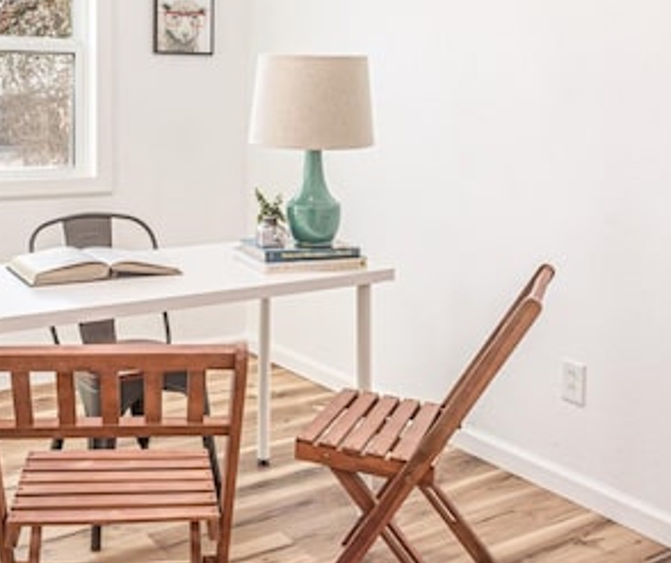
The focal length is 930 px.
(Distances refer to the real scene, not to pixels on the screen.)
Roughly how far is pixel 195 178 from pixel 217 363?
2646mm

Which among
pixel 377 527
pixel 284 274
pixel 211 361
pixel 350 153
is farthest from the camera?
pixel 350 153

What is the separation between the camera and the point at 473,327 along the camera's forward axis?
3.32 metres

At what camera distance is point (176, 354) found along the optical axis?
167 cm

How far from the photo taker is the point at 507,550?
273 centimetres

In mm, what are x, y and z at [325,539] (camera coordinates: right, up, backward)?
(-40, -709, -2703)

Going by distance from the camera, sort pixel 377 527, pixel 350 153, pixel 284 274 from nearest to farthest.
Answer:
pixel 377 527 < pixel 284 274 < pixel 350 153

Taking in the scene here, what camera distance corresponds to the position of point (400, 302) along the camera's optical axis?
143 inches

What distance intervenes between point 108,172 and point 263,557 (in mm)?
1988

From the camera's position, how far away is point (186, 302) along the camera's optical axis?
7.48ft

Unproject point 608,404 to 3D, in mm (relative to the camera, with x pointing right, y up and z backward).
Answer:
(788, -350, -2939)

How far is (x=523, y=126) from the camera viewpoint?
3.06m

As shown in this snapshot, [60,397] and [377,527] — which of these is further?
[377,527]

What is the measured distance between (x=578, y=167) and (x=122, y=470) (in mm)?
1698

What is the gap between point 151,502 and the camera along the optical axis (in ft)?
5.91

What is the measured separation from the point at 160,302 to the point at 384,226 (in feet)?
5.18

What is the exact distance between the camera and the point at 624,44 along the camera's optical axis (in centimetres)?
273

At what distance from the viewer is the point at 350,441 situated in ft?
7.24

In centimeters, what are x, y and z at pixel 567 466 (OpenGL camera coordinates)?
(70, -56, -309)

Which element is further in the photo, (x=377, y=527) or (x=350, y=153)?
(x=350, y=153)

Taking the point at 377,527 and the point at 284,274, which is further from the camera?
the point at 284,274

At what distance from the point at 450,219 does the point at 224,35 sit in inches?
60.8

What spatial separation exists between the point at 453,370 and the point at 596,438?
590 millimetres
